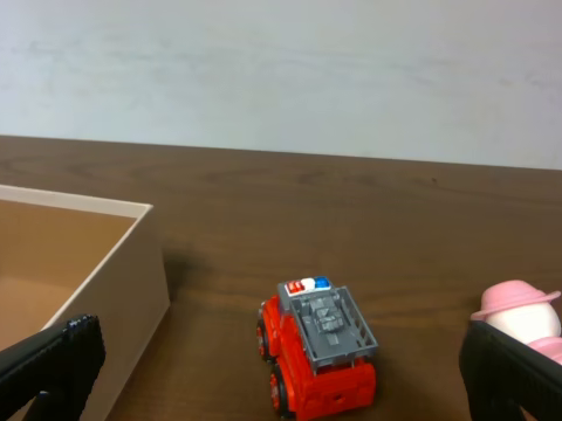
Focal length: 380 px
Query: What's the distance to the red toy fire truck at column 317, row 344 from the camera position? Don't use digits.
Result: Twenty-two centimetres.
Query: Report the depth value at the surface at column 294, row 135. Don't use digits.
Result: Sixty centimetres.
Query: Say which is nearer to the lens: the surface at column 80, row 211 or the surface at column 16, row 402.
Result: The surface at column 16, row 402.
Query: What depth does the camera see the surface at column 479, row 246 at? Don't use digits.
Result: Forty-two centimetres.
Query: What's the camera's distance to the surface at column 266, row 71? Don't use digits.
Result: Fifty-five centimetres.
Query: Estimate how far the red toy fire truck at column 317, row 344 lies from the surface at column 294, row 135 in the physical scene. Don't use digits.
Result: Forty-three centimetres.
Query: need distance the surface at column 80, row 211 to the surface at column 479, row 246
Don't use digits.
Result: Forty centimetres.
